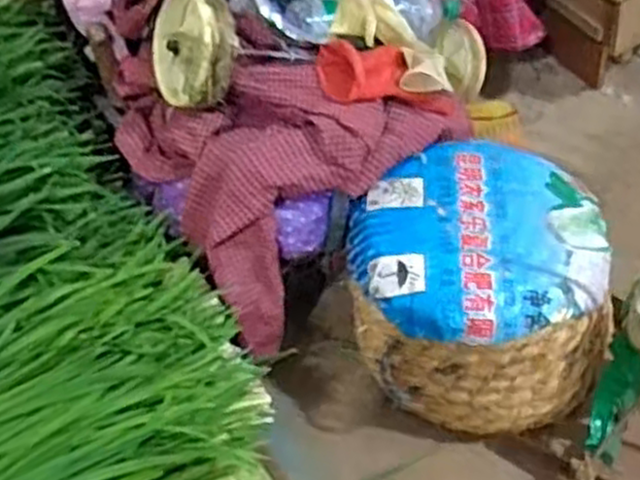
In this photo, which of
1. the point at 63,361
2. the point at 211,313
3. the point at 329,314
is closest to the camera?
the point at 63,361

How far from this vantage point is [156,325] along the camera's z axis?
0.808 m

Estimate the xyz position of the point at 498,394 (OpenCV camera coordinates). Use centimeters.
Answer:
(20.3, 17.6, 85.9)

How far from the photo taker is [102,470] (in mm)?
720

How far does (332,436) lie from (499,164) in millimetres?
398

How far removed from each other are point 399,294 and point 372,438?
0.808 feet

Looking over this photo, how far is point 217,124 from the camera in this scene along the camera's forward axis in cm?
89.6

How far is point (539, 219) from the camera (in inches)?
33.44

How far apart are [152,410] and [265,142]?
11.95 inches

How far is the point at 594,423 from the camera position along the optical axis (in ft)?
2.799

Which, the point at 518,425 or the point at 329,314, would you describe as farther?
the point at 329,314

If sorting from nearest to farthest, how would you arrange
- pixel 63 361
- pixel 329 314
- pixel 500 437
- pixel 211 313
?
pixel 63 361 < pixel 211 313 < pixel 500 437 < pixel 329 314

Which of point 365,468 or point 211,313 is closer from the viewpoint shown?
point 211,313

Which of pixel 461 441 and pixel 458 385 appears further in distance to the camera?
pixel 461 441

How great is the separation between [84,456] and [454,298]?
390 millimetres

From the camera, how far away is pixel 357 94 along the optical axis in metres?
0.835

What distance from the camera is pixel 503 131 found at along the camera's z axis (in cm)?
124.4

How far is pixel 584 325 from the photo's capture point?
0.816 meters

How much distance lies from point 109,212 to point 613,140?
0.826 meters

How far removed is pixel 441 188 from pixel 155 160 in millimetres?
343

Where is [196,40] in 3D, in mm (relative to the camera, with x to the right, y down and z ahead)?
(-131, -213, 822)

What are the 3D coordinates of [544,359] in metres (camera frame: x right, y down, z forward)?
(0.244, 0.129, 0.821)

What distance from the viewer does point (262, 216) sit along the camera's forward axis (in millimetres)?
839
